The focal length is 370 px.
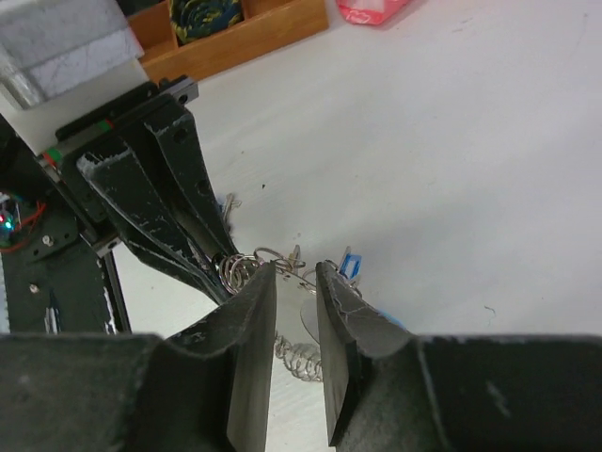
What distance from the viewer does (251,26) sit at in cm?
40.2

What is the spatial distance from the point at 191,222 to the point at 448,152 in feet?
0.854

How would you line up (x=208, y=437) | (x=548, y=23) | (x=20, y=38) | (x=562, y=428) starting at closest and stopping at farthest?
(x=562, y=428) < (x=208, y=437) < (x=20, y=38) < (x=548, y=23)

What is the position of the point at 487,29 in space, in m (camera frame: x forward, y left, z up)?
(0.387, -0.199, 0.210)

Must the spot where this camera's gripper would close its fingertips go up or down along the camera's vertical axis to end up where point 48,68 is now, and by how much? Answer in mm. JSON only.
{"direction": "up", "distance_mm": 63}

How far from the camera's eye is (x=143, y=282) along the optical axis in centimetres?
37.5

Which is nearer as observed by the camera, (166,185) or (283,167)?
(166,185)

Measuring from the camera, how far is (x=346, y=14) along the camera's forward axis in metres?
0.428

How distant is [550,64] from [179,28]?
0.391 metres

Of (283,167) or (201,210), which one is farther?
(283,167)

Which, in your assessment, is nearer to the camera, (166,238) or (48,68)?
(48,68)

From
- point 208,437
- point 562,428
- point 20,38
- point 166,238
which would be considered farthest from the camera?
point 166,238

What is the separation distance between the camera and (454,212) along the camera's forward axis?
1.085ft

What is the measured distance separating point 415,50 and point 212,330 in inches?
16.11

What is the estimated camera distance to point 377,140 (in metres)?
0.371

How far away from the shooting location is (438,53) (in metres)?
0.390

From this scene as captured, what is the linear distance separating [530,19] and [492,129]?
14.0 cm

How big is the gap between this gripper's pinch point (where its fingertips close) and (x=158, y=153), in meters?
0.090

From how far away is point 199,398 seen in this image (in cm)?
4.8

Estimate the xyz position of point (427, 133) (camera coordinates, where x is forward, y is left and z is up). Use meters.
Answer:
(0.362, -0.125, 0.093)

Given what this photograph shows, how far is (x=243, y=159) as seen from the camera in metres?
0.397

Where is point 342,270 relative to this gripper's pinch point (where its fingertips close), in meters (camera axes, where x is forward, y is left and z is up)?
(0.185, -0.040, -0.023)

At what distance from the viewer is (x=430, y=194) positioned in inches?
13.43

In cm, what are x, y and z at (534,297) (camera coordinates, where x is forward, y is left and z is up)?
(29.4, -18.9, -5.6)

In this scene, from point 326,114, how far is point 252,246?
162 millimetres

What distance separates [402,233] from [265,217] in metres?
0.133

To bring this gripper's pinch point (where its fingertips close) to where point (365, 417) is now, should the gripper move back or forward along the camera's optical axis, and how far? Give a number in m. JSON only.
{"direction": "back", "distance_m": 0.093}
